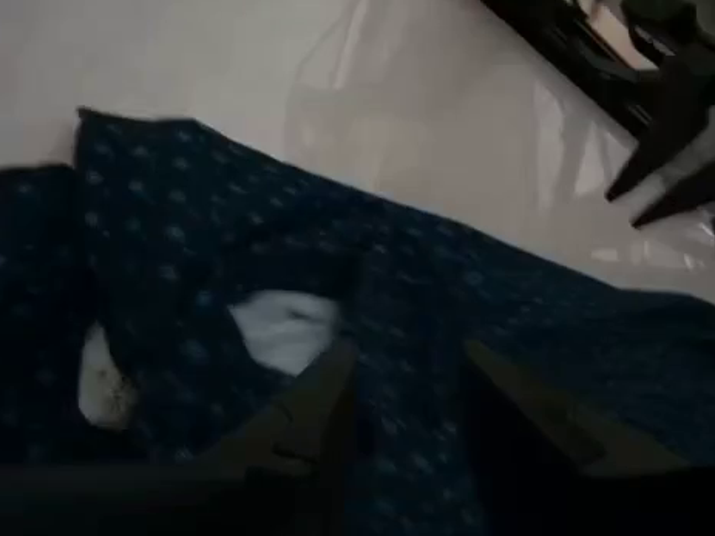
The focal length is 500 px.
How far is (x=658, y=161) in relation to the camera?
11.40 inches

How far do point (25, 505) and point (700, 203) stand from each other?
1.096 feet

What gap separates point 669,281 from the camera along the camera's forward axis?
1.630 feet

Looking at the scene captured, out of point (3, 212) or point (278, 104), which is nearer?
point (3, 212)

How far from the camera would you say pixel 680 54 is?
275 mm

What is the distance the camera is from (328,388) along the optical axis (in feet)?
0.262

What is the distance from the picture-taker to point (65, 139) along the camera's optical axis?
216 millimetres

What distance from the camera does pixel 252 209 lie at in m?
0.235

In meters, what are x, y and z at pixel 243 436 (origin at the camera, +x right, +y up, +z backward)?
(-0.015, -0.022, -0.065)

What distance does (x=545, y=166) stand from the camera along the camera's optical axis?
432mm

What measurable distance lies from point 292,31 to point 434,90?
0.118 m

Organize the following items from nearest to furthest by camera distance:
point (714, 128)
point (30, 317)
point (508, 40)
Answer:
1. point (30, 317)
2. point (714, 128)
3. point (508, 40)

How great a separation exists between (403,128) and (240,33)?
0.118 m

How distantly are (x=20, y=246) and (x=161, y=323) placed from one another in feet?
0.190

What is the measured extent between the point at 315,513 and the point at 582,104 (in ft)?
1.787

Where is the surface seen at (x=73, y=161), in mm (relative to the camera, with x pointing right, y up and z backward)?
(-118, 44, -210)

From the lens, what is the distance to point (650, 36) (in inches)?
11.76

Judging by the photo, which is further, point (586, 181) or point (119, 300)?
point (586, 181)

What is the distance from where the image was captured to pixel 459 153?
36.7cm

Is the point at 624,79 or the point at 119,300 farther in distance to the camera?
the point at 624,79

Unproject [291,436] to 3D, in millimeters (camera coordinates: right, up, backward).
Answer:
(-9, -22, -65)

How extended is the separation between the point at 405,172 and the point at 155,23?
0.537ft

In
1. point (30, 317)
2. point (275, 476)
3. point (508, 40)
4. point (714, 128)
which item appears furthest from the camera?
point (508, 40)
